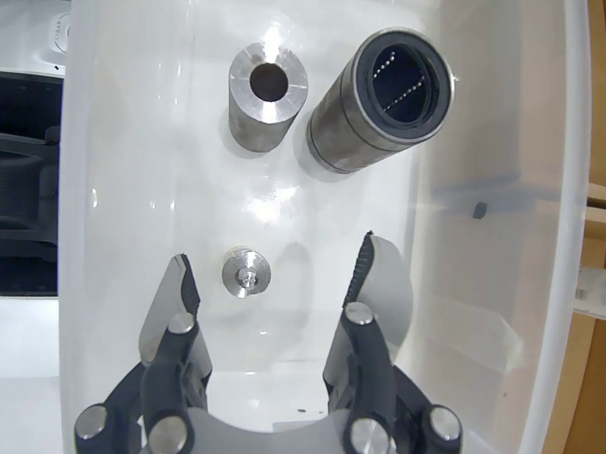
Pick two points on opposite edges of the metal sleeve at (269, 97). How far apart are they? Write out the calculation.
Real size ≈ 3.7 cm
Opposite edges: (228, 97), (306, 97)
Size in pixels = 306 - 228 = 78 px
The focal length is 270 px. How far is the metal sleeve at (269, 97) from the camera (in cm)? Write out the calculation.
Distance from the camera = focal length · real size / size in pixels = 270 · 3.7 / 78 = 12.8 cm
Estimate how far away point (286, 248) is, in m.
0.19
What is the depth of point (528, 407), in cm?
11.3
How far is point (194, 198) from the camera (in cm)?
17.3
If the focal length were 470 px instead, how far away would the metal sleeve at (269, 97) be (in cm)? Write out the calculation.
Distance from the camera = focal length · real size / size in pixels = 470 · 3.7 / 78 = 22.3 cm
